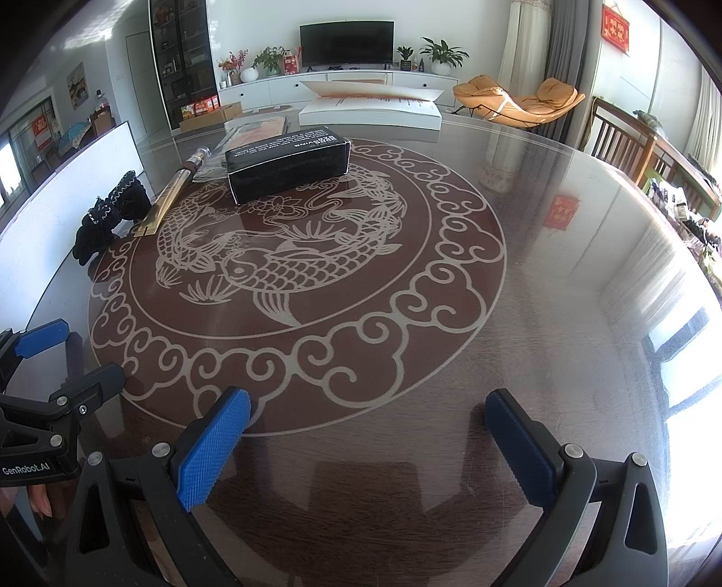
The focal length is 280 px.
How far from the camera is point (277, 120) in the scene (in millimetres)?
332

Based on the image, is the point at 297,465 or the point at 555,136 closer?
the point at 297,465

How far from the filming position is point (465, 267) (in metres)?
0.16

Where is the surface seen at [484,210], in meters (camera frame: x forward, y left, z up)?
(0.203, -0.098, 0.082)

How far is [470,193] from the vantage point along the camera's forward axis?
0.22m

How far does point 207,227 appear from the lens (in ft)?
0.63

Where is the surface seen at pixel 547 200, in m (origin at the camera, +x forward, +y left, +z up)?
(0.227, -0.188, 0.113)

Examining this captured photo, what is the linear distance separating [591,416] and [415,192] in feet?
0.68

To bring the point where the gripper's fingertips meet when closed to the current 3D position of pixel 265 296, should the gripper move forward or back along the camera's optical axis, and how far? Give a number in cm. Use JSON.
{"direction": "forward", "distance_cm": 2.0}

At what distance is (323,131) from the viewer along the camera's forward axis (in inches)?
8.74

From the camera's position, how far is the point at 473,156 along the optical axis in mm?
274

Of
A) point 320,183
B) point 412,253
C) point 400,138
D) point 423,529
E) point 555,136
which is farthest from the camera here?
point 555,136

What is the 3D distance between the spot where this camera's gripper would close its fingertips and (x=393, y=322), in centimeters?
3.4

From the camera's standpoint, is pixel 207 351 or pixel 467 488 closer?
pixel 467 488

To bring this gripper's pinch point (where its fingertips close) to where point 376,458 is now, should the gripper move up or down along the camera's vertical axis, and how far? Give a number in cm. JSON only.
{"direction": "down", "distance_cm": 2.4}

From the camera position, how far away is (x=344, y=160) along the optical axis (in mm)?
218

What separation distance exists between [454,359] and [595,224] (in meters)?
0.25

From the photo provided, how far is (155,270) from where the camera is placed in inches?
6.49

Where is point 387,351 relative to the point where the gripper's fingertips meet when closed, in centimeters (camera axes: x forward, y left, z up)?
(0.1, -0.9, 1.7)

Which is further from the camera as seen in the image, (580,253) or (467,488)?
(580,253)

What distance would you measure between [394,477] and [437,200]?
0.20 meters

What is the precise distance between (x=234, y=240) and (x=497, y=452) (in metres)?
0.20

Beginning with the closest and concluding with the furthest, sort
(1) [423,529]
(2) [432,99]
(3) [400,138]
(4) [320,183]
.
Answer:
(1) [423,529] < (4) [320,183] < (3) [400,138] < (2) [432,99]

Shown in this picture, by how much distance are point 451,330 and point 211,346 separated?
0.13m

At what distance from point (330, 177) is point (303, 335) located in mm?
160

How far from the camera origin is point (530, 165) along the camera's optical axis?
11.03 inches

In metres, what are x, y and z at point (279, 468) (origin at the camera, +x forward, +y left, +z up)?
(0.097, 0.036, -0.066)
